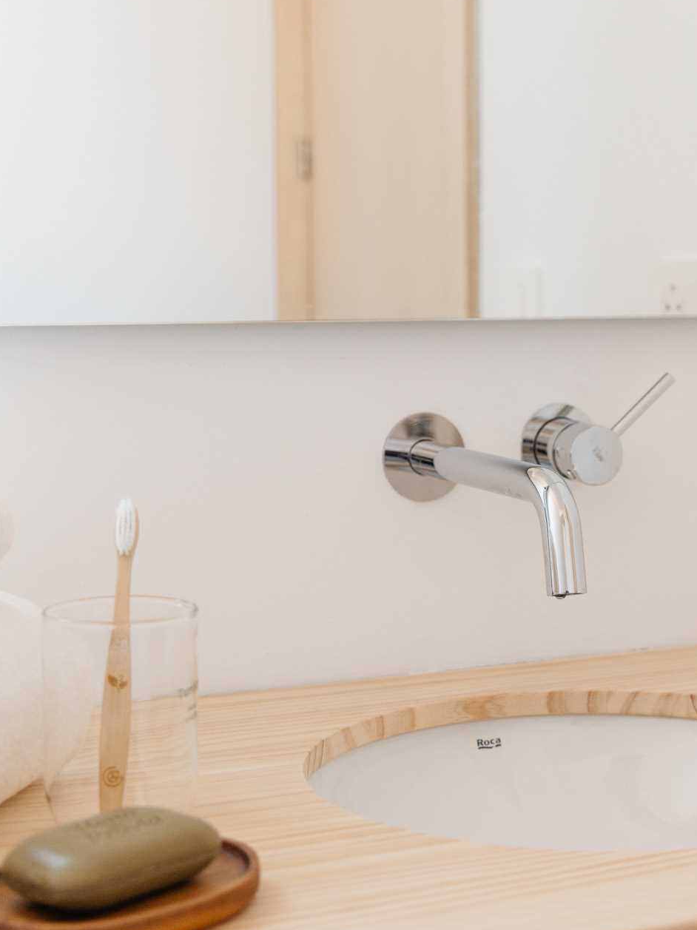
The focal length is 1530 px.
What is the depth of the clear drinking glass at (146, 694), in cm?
72.8
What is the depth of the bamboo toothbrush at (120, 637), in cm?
72.1
